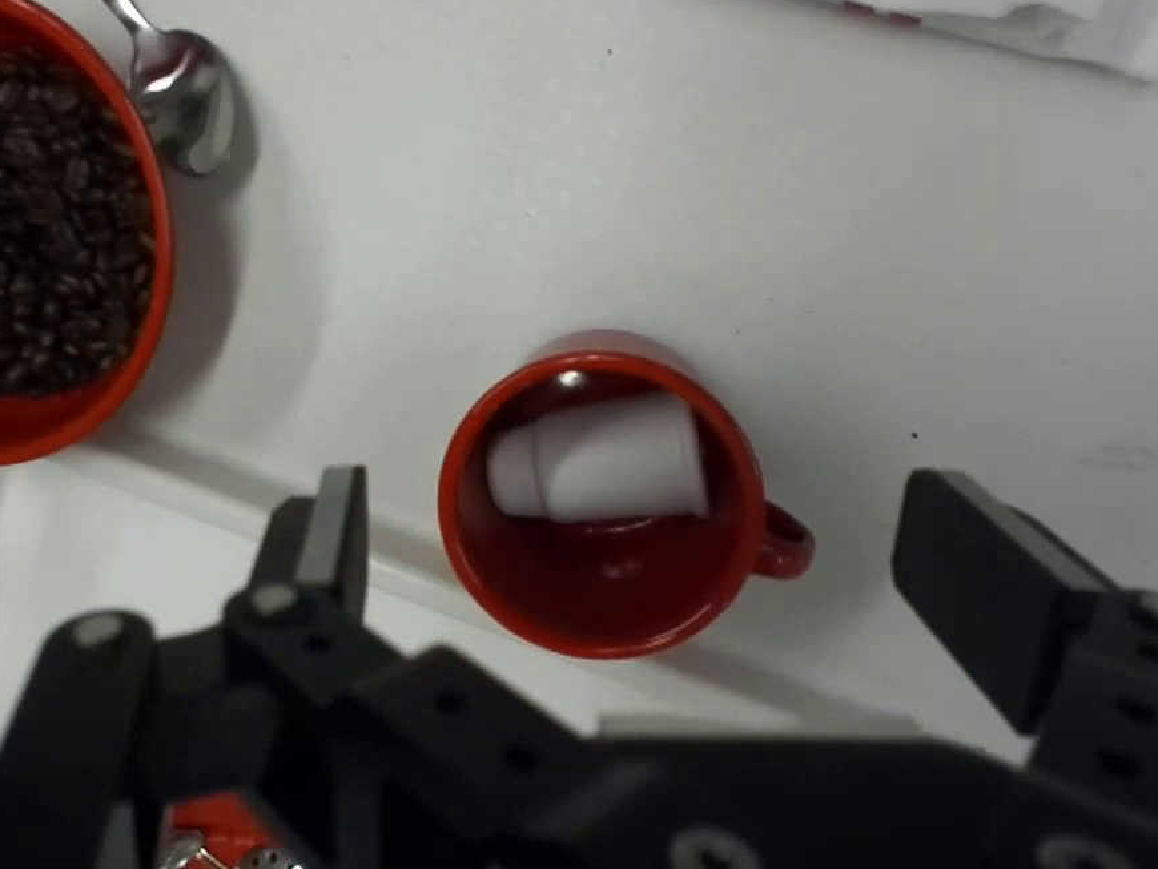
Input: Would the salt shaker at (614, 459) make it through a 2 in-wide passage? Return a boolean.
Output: True
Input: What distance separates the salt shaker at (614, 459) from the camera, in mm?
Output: 318 mm.
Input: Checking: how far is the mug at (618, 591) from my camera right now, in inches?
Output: 13.1 in.
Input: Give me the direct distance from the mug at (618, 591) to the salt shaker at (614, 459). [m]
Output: 0.048 m.
